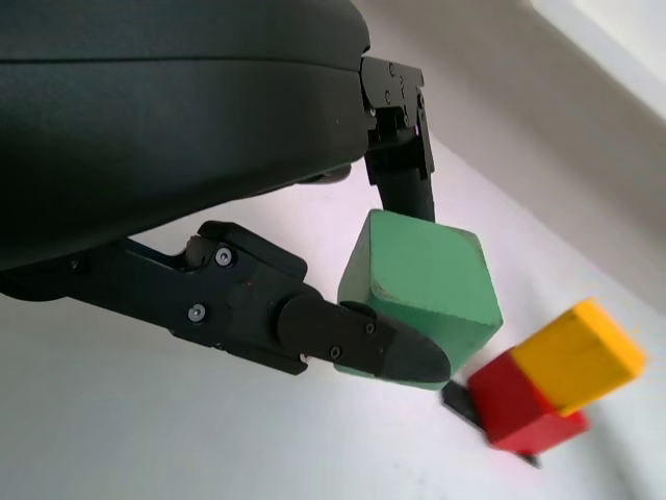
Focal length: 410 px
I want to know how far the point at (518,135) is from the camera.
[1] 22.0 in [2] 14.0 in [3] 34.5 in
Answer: [1]
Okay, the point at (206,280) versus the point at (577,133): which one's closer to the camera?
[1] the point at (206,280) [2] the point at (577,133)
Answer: [1]
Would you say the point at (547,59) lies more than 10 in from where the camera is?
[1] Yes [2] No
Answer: [1]
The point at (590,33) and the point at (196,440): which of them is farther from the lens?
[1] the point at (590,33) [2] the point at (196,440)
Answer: [1]
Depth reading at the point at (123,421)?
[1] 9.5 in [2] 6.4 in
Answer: [2]
